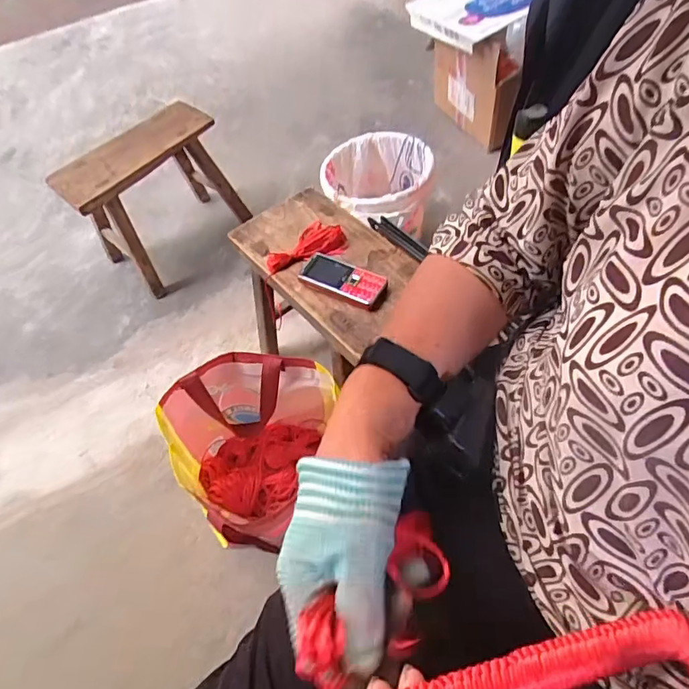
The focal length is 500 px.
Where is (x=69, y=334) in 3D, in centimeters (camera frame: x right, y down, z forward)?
(-63.7, -2.3, 115.4)

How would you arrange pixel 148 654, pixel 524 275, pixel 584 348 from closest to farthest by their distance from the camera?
1. pixel 584 348
2. pixel 524 275
3. pixel 148 654

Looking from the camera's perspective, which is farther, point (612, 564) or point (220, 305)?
point (220, 305)

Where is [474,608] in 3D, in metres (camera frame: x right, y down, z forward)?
(0.119, 0.242, 0.457)

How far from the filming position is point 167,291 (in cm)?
115.6

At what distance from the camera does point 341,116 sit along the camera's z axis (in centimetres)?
128.3

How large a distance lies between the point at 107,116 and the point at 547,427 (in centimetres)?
168.4

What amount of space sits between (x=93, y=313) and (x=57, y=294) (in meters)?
0.130

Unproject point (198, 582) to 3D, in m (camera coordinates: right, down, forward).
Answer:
(-0.234, 0.380, 0.798)

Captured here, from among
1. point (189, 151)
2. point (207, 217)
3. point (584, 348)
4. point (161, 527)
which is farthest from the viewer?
point (207, 217)

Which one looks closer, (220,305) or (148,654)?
(148,654)

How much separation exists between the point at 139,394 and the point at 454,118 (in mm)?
1005

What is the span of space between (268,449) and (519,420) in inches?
21.71

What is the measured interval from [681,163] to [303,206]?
0.660 m

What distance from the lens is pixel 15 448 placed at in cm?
99.8

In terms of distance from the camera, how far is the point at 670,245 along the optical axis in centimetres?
22.1

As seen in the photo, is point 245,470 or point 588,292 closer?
point 588,292

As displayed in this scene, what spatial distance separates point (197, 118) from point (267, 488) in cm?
76.2

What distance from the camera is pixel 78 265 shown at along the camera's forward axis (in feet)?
4.317

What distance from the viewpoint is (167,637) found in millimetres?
764

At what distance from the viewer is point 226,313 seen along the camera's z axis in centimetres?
110.9

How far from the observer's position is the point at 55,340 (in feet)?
3.769

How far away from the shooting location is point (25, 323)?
3.890 ft
